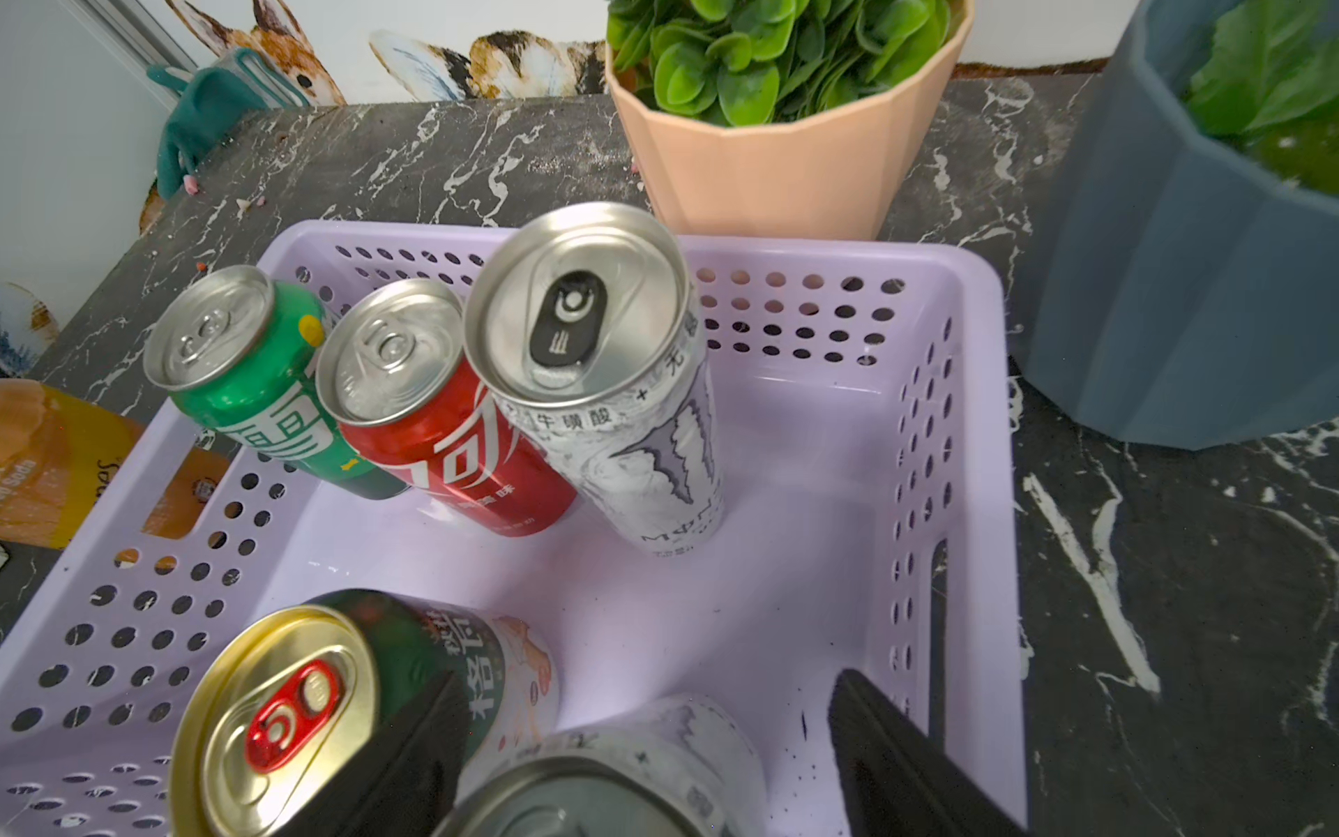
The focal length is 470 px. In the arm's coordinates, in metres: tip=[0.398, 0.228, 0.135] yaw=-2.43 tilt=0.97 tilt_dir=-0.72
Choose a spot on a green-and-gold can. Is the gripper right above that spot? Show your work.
Green-and-gold can: at (323, 669)
Going straight down, the gripper lands at: (706, 693)
Offset right in the picture ≈ -0.087 m
Offset up in the picture ≈ 0.004 m
Picture right, in the arm's axes = (cos(yaw), sin(yaw)) = (cos(-2.43), sin(-2.43)) = (-0.757, -0.653)
Picture up, in the arm's axes = (-sin(yaw), cos(yaw)) = (0.653, -0.757)
Move = offset right × picture right + offset up × picture up = -0.087 × (-0.757, -0.653) + 0.004 × (0.653, -0.757) = (0.068, 0.054) m
New position = tip + move = (0.398, 0.228) + (0.068, 0.054) = (0.466, 0.282) m
Distance to move = √(0.068² + 0.054²) = 0.087 m
Lined up (within 0.02 m)? 0.087 ≥ 0.02, so no
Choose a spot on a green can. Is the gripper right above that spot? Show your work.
Green can: at (239, 335)
Going straight down, the gripper lands at: (706, 693)
Offset right in the picture ≈ -0.161 m
Offset up in the picture ≈ 0.110 m
Picture right, in the arm's axes = (cos(yaw), sin(yaw)) = (cos(-2.43), sin(-2.43)) = (-0.757, -0.653)
Picture up, in the arm's axes = (-sin(yaw), cos(yaw)) = (0.653, -0.757)
Move = offset right × picture right + offset up × picture up = -0.161 × (-0.757, -0.653) + 0.110 × (0.653, -0.757) = (0.194, 0.022) m
New position = tip + move = (0.398, 0.228) + (0.194, 0.022) = (0.592, 0.250) m
Distance to move = √(0.194² + 0.022²) = 0.195 m
Lined up (within 0.02 m)? 0.195 ≥ 0.02, so no
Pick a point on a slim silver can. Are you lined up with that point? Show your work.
Slim silver can: at (583, 323)
Going straight down, the gripper lands at: (706, 693)
Offset right in the picture ≈ -0.012 m
Offset up in the picture ≈ 0.069 m
Picture right, in the arm's axes = (cos(yaw), sin(yaw)) = (cos(-2.43), sin(-2.43)) = (-0.757, -0.653)
Picture up, in the arm's axes = (-sin(yaw), cos(yaw)) = (0.653, -0.757)
Move = offset right × picture right + offset up × picture up = -0.012 × (-0.757, -0.653) + 0.069 × (0.653, -0.757) = (0.054, -0.044) m
New position = tip + move = (0.398, 0.228) + (0.054, -0.044) = (0.452, 0.184) m
Distance to move = √(0.054² + (-0.044)²) = 0.070 m
Lined up (within 0.02 m)? 0.070 ≥ 0.02, so no
